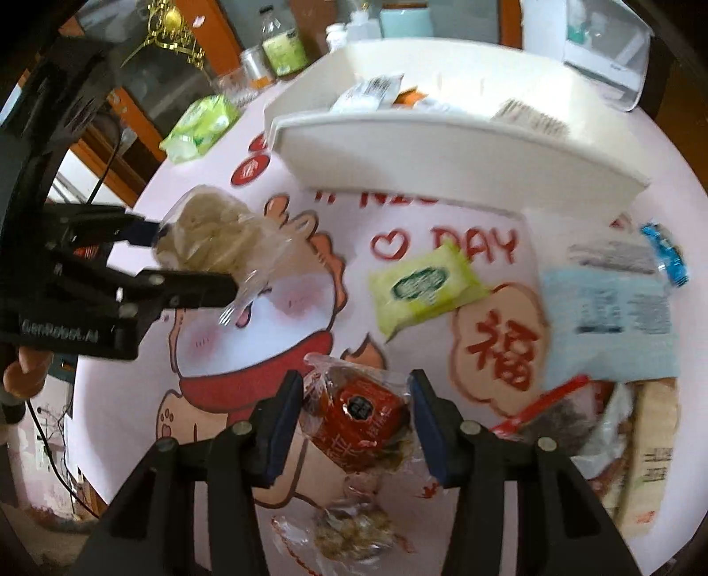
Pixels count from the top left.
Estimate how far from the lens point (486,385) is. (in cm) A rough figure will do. 14 cm.
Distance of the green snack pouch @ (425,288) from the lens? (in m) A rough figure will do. 0.16 m.
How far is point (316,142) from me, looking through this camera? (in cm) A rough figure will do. 17 cm.
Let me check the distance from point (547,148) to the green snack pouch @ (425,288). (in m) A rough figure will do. 0.12 m.
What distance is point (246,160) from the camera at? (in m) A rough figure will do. 0.30 m.
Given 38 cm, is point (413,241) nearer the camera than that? Yes.
